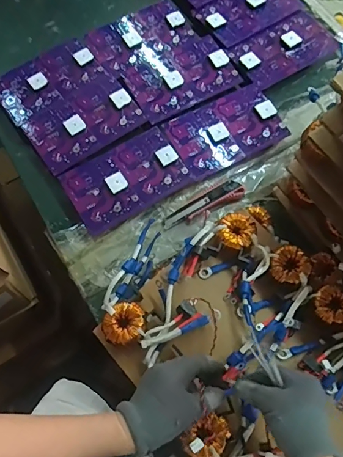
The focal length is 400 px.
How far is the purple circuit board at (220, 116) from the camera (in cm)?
70.8
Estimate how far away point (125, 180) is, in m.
0.672
